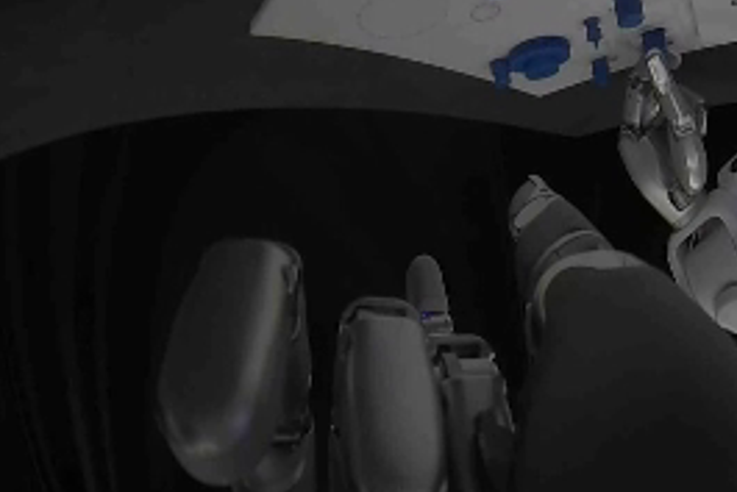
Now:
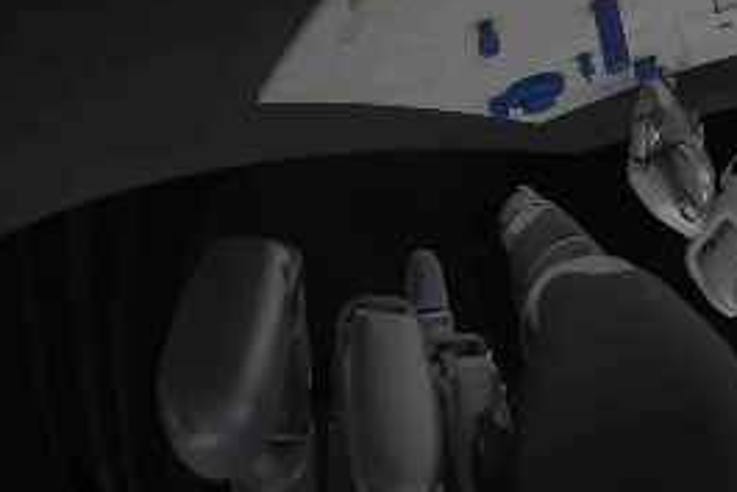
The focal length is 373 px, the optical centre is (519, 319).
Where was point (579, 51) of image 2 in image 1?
[588, 14]
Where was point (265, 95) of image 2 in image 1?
[257, 27]
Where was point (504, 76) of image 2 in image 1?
[508, 34]
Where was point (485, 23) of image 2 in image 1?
out of view
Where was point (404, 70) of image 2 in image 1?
[405, 13]
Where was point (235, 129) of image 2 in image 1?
[224, 64]
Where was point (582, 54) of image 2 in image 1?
[590, 18]
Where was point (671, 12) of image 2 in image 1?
out of view
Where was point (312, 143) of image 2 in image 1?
[305, 90]
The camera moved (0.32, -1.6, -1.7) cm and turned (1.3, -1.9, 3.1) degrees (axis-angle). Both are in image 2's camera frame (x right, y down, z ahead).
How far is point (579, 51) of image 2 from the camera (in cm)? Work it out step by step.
In image 1: (588, 14)
Lens distortion: too large to triangulate
Estimated depth ≈ 29.8 cm
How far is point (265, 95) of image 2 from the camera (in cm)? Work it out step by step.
In image 1: (257, 27)
Lens distortion: too large to triangulate
Estimated depth ≈ 20.1 cm
